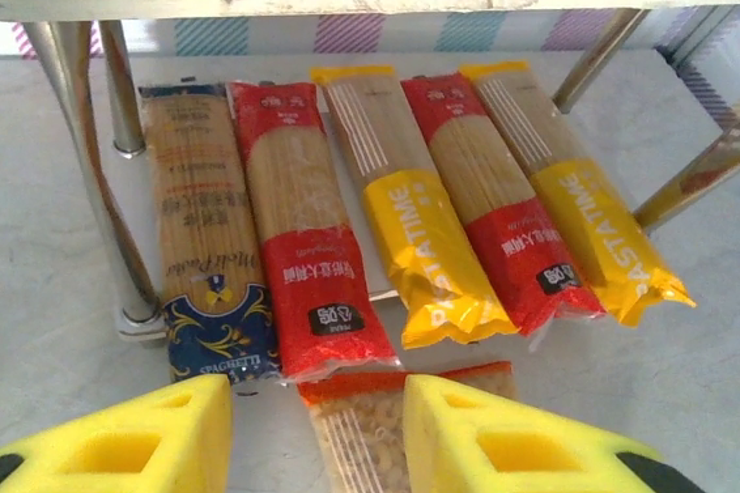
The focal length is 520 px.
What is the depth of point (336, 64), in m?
0.667
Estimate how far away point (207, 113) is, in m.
0.458
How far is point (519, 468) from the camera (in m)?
0.071
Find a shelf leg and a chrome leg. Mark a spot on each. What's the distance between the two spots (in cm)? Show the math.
Shelf leg: pixel (628, 18), depth: about 47.5 cm
Chrome leg: pixel (715, 165), depth: about 41.1 cm
Gap in the image plane: about 14.6 cm
Depth gap = 47.5 - 41.1 = 6.4 cm
Total distance = sqrt(gap in the image plane^2 + depth gap^2) = sqrt(14.6^2 + 6.4^2) = 15.9 cm
